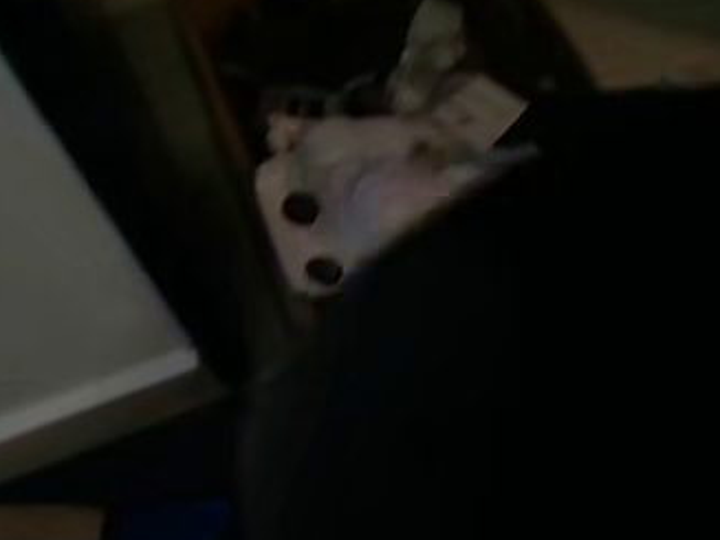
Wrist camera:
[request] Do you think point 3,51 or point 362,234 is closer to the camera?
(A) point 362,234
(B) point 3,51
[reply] (B)
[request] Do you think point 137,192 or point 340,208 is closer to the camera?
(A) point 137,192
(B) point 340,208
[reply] (A)
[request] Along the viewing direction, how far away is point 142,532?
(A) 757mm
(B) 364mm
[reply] (A)
